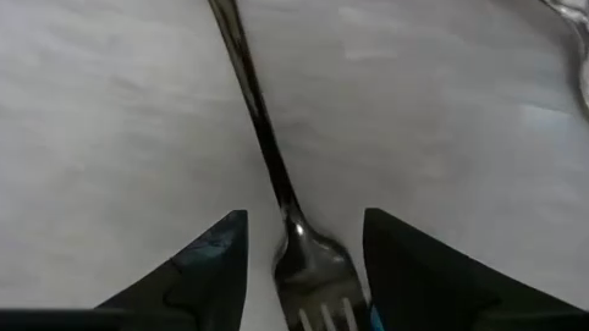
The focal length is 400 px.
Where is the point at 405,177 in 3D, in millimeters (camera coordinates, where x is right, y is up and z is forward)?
(32, -4, 118)

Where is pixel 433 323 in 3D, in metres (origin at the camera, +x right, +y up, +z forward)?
(0.023, -0.027, 0.069)

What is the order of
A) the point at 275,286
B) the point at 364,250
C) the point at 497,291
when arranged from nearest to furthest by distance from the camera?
the point at 497,291, the point at 364,250, the point at 275,286

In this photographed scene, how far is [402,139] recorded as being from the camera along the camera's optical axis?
0.115 meters

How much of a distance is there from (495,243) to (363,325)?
0.047 m

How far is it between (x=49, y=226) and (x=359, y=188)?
0.096 meters

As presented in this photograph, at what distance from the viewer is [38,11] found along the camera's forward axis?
0.101 metres

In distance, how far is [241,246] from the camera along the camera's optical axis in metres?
0.091

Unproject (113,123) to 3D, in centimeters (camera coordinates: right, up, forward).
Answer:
(-5.2, 1.2, 11.0)

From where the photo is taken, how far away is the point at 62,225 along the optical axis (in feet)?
0.387

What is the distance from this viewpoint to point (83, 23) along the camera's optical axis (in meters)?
0.102

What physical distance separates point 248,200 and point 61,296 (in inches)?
2.80

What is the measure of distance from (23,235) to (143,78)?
0.212 ft

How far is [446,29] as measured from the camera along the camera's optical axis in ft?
0.351

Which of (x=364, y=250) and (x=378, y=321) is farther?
(x=378, y=321)

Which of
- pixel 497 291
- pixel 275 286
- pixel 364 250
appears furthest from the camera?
pixel 275 286

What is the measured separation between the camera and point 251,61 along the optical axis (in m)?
0.107

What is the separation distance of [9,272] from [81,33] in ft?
0.268

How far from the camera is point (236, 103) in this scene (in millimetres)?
109

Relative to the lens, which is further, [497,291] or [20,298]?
[20,298]

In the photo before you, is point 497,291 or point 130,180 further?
point 130,180

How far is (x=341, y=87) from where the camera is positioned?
0.361ft
